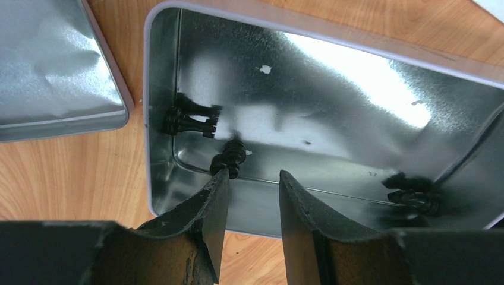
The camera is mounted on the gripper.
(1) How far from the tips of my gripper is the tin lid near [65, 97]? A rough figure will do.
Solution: I estimate 12 cm.
